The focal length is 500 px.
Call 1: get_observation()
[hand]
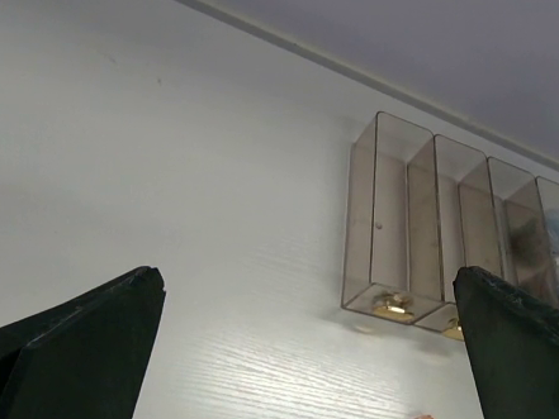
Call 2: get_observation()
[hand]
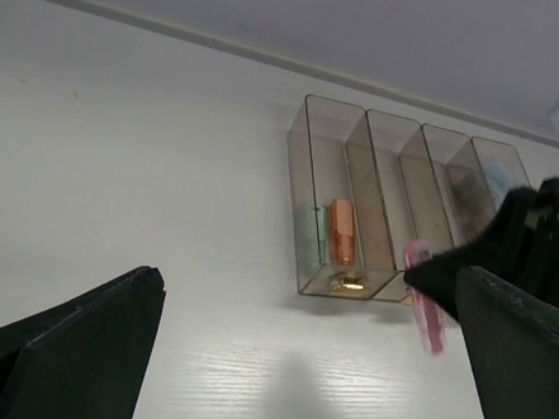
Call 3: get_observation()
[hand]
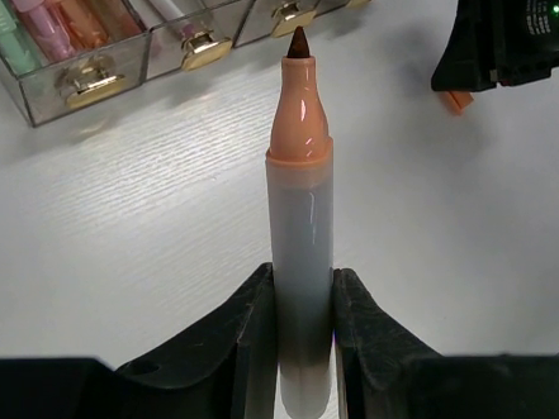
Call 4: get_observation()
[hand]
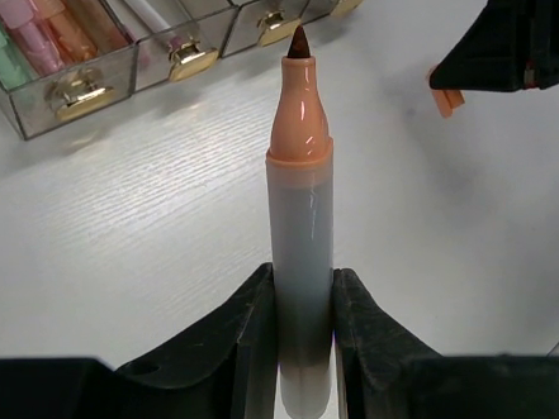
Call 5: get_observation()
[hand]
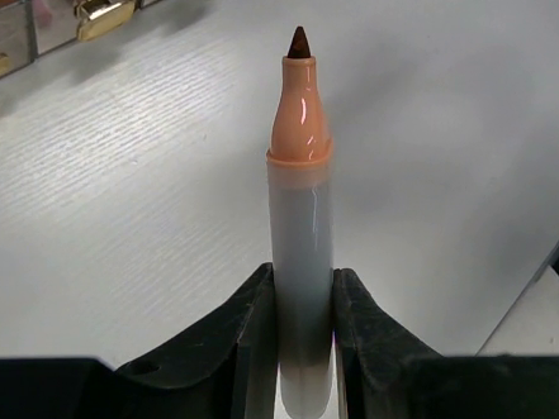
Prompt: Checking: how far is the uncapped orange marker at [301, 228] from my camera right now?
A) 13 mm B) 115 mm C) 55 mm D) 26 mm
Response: B

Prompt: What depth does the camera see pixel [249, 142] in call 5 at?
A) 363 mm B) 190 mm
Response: A

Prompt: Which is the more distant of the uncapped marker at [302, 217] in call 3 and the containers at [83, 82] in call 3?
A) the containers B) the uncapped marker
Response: A

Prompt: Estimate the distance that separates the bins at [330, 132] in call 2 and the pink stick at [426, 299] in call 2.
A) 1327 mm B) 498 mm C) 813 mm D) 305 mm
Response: D

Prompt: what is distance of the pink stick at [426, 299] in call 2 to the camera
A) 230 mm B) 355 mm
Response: B

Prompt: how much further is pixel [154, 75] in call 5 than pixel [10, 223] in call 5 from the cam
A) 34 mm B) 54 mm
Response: B

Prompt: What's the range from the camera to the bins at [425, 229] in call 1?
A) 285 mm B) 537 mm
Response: B

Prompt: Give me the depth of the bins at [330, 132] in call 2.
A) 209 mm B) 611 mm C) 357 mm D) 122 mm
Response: B

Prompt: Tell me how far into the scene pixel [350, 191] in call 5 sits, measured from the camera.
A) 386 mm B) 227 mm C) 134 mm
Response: A

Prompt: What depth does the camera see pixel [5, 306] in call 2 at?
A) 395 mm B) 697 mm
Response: A

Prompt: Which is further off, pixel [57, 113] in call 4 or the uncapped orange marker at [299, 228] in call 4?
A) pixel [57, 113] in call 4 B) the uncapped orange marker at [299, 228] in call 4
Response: A

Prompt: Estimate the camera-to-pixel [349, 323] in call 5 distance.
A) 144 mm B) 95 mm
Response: B

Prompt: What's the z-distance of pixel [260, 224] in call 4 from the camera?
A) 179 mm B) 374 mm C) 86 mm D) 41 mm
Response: B

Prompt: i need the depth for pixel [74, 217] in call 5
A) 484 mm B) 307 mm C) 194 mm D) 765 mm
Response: B

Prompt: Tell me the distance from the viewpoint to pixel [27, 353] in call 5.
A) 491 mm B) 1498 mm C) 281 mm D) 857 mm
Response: C

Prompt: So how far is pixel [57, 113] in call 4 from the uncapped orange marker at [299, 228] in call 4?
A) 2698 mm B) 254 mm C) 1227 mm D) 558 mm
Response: B

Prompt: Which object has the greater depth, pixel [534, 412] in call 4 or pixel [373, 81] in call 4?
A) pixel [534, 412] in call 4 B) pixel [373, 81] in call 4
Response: B

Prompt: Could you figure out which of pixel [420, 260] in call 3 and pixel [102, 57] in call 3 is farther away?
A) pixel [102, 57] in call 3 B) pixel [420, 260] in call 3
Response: B

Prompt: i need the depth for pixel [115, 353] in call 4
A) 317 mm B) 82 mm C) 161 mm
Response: A

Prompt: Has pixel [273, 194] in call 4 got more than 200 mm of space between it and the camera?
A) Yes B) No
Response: B

